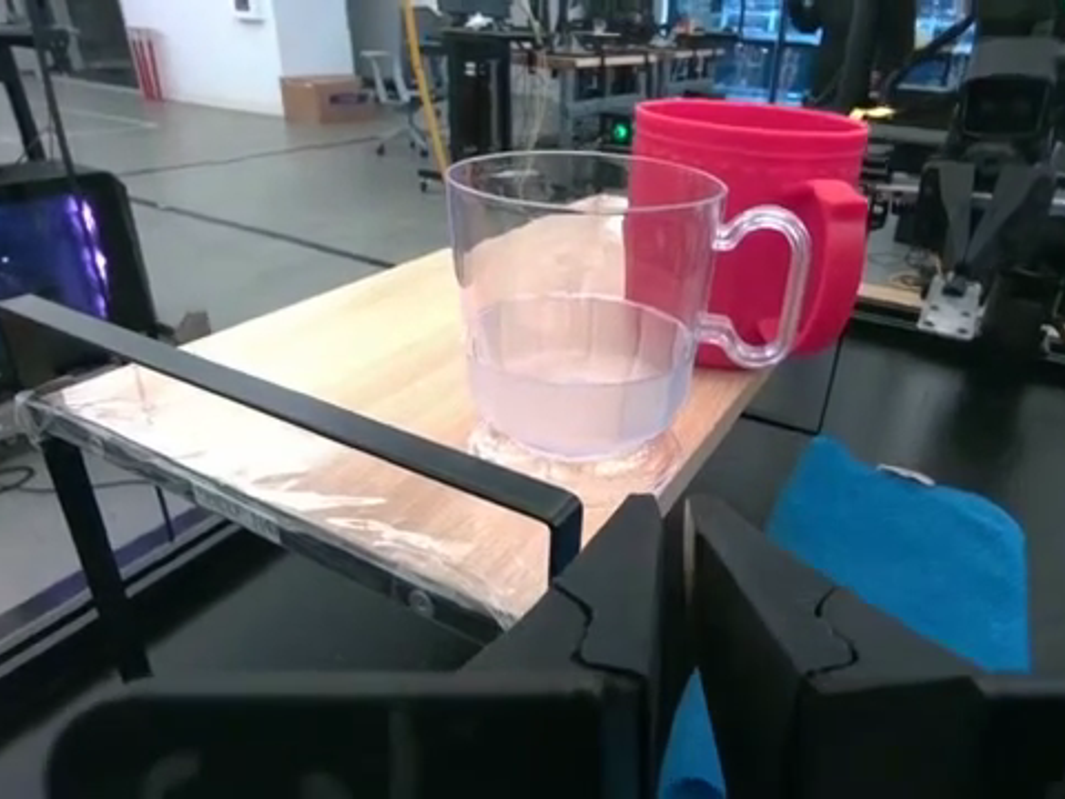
Is the cup too wide for a parallel gripper with a 200 mm stroke?
A. Yes
B. No
-> B
When the handle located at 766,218 is moved to the cup, does it go right or left in the photo?
A. left
B. right
-> A
how far and which way, in camera directions (left/right, up/down, forward/back), is the handle located at 766,218 from the red mug located at 782,154?
A. left 15 mm, then up 32 mm, then back 44 mm
B. left 15 mm, then down 32 mm, then back 44 mm
-> B
